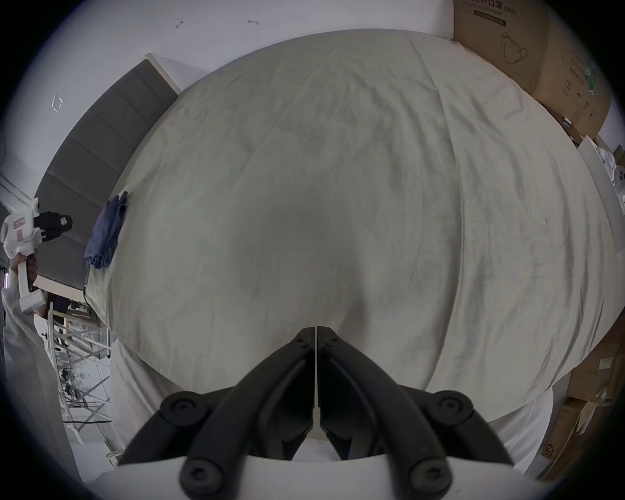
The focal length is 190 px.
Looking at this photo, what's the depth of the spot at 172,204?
22.7 cm
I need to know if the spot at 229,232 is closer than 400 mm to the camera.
Yep
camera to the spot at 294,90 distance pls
24.8 cm
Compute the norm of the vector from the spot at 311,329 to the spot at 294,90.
34.9 cm
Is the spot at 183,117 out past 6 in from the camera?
Yep
